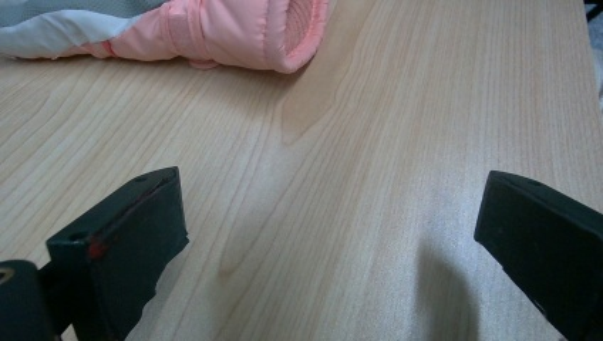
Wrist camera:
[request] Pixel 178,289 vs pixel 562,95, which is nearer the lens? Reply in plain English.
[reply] Should be pixel 178,289.
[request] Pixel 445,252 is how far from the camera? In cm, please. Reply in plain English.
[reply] 10.8 cm or so.
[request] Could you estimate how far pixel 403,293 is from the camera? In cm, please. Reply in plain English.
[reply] I'd say 10.1 cm.
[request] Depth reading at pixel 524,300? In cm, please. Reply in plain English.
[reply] About 9.8 cm.
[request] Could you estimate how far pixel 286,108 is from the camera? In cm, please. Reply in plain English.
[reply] Roughly 14.8 cm from the viewpoint.
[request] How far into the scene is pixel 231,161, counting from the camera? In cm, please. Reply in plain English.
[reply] Maybe 13.3 cm.
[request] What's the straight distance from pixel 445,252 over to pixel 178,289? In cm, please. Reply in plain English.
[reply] Approximately 9.4 cm.
